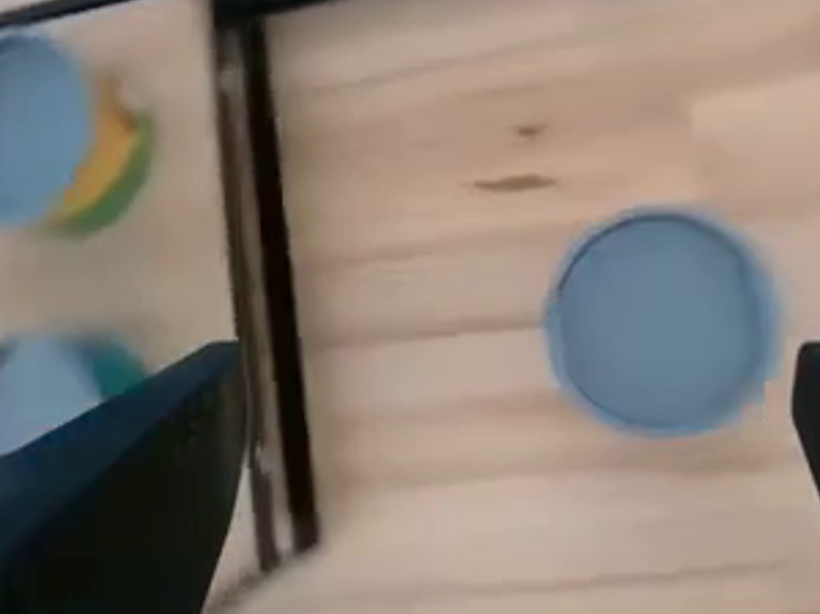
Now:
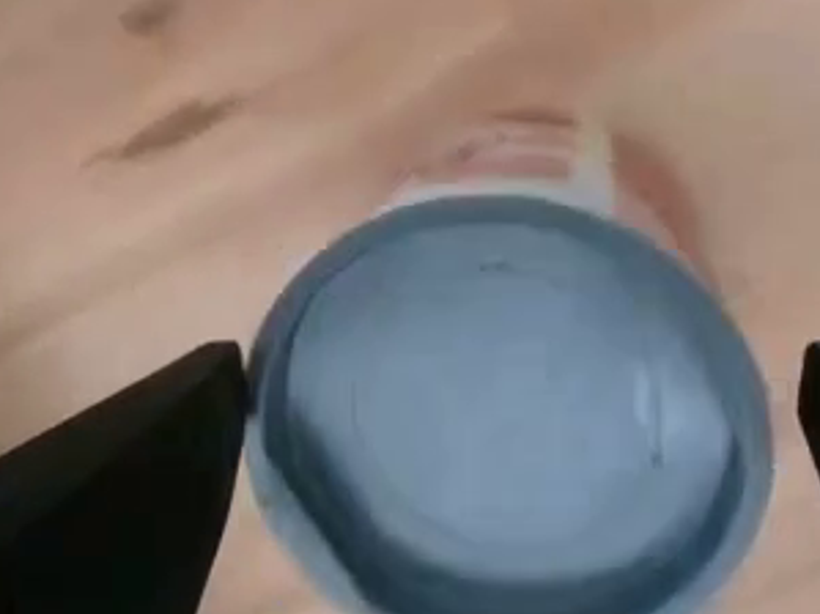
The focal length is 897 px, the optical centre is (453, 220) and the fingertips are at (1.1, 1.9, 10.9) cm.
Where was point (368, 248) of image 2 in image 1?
[612, 230]
